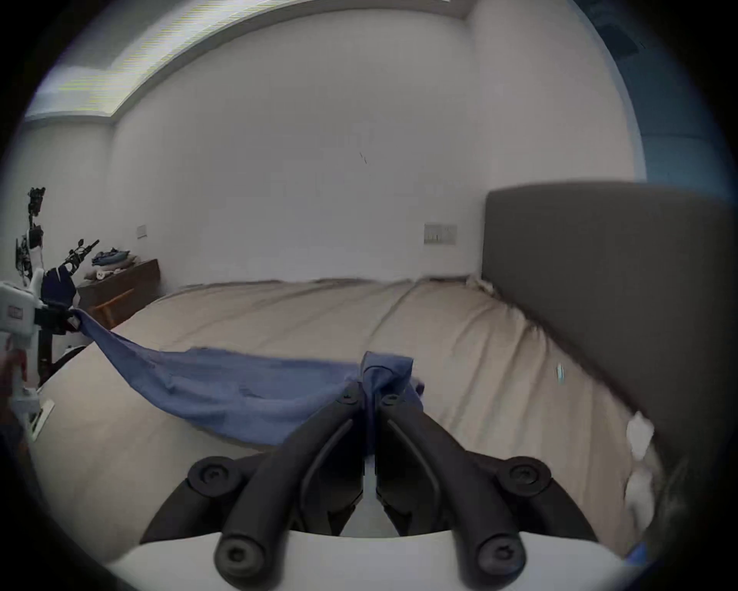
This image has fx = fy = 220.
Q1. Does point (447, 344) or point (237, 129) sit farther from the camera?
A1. point (237, 129)

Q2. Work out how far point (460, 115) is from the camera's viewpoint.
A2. 34.2 in

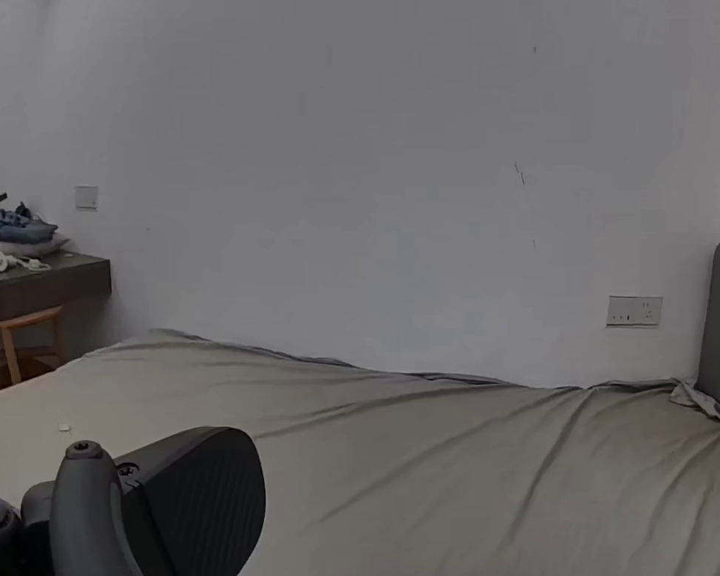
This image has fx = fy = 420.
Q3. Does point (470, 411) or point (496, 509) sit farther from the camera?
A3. point (470, 411)

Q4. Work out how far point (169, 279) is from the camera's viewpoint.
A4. 63.5 in

